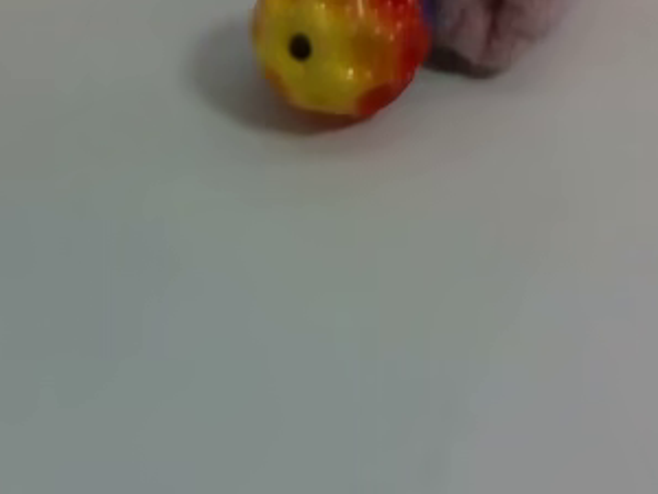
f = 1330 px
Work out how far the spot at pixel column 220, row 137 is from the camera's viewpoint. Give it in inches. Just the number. 20.0
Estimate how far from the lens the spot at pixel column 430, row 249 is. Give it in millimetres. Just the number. 475
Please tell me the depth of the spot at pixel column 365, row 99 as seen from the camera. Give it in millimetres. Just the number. 488
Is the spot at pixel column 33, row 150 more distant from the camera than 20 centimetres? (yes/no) Yes
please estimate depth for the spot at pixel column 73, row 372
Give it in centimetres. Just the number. 42.4
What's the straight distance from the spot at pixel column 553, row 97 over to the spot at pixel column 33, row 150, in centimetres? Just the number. 20.2
